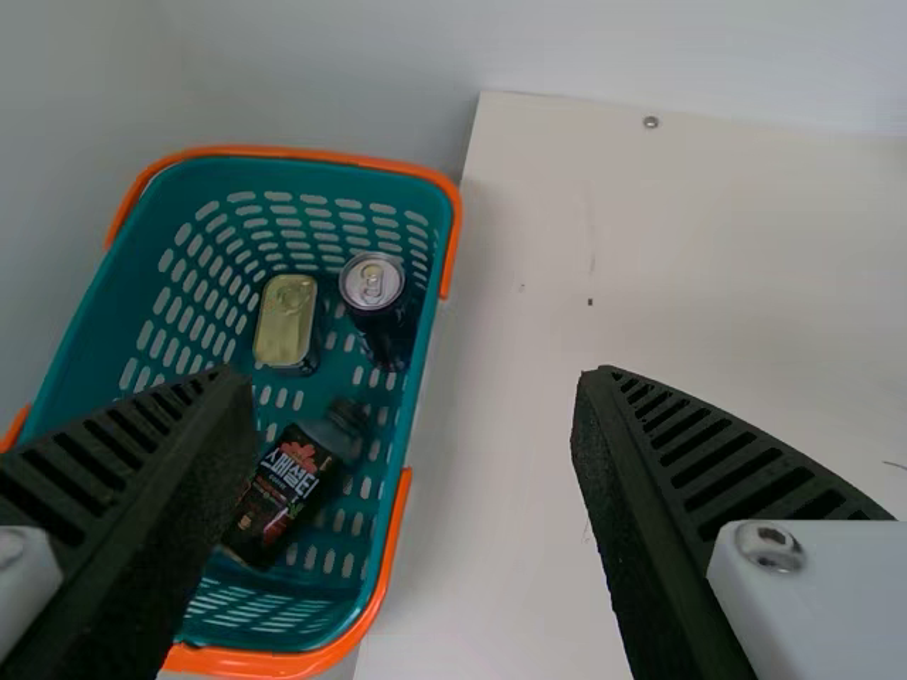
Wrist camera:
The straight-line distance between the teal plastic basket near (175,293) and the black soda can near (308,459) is 18.8 centimeters.
